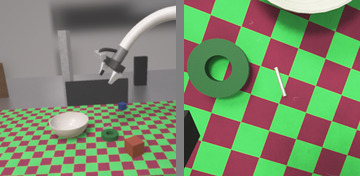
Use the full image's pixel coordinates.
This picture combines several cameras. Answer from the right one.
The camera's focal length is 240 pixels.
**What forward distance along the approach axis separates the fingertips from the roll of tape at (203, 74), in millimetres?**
167 millimetres

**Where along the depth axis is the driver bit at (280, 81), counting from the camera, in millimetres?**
315 millimetres

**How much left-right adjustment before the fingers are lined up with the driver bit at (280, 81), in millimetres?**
39 millimetres left

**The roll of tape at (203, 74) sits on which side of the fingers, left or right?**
left

